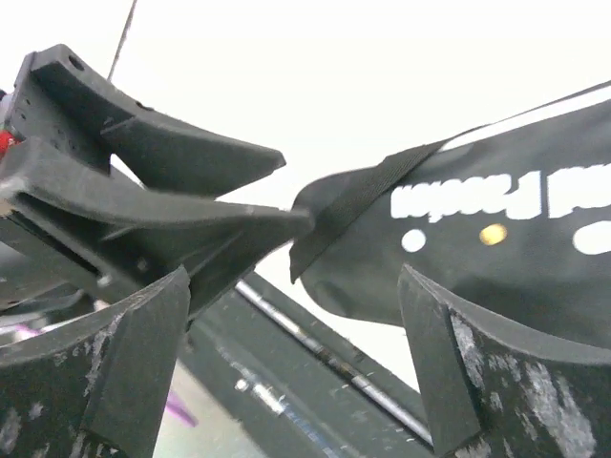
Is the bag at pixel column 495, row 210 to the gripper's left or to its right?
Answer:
right
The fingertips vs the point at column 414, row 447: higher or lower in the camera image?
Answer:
higher
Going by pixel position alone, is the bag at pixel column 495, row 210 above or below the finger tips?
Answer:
above
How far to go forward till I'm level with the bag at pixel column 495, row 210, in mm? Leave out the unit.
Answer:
36
